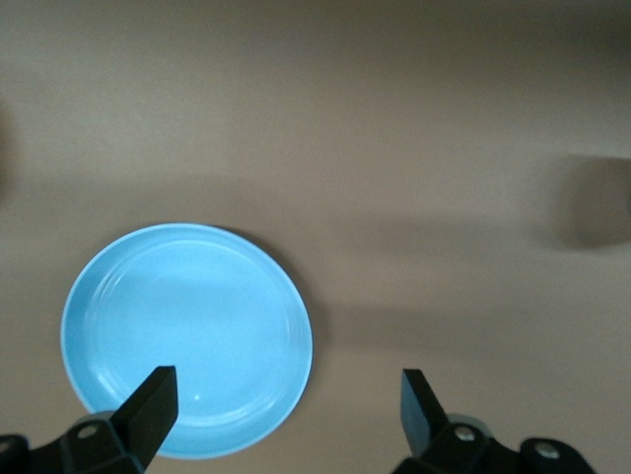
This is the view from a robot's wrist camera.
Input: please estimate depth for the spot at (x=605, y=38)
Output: 295mm
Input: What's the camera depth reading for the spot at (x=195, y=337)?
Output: 322mm
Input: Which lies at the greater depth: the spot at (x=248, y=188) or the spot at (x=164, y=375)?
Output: the spot at (x=248, y=188)
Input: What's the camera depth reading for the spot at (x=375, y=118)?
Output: 301mm
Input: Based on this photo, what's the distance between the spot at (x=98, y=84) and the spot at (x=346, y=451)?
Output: 375mm
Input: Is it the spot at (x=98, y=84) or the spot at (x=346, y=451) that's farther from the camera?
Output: the spot at (x=346, y=451)
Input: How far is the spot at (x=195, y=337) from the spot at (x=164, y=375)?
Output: 192mm
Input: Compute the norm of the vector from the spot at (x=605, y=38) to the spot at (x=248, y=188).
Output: 303mm
